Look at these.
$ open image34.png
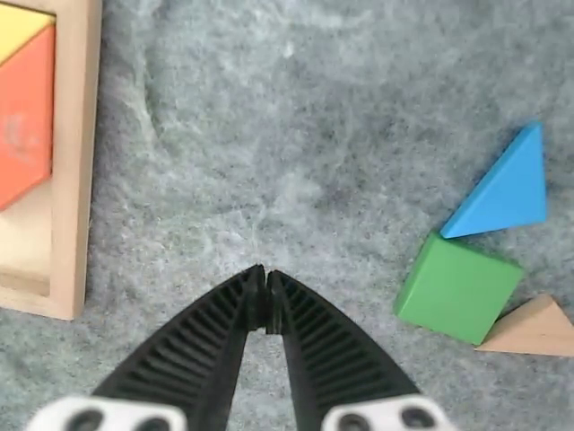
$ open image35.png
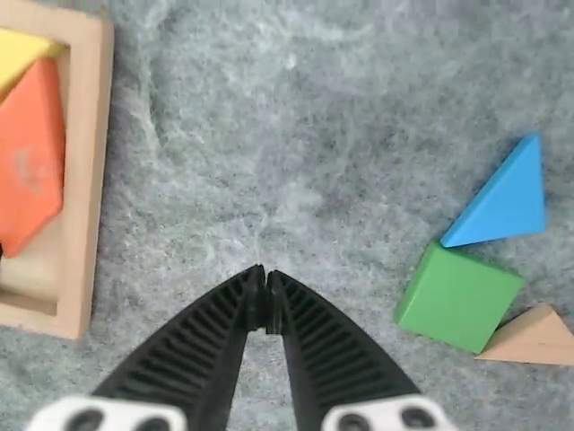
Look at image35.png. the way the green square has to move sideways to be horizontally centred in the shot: left.
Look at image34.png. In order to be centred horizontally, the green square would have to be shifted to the left.
